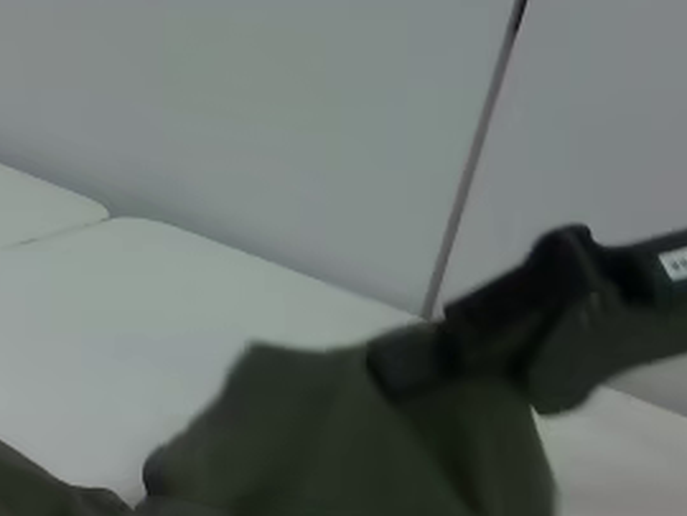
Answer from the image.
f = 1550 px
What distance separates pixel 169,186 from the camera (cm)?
roughly 91.6 centimetres
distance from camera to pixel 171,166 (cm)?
roughly 91.3 centimetres
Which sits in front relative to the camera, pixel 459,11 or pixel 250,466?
pixel 250,466
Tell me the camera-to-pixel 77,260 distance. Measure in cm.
roughly 78.3 centimetres
